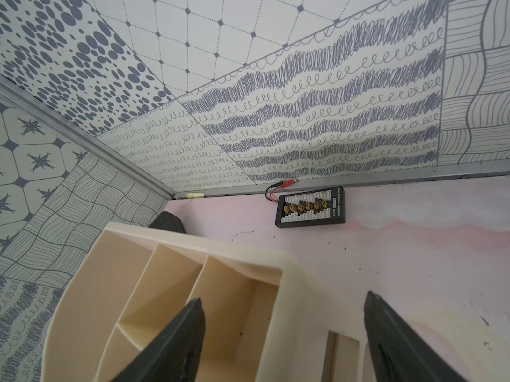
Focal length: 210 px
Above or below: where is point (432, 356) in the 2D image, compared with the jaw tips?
below
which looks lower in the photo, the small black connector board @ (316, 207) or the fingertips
the fingertips
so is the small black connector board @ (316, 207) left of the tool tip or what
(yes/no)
no
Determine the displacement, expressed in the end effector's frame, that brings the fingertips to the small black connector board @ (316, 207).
right 6.3 cm, down 13.3 cm and forward 29.7 cm
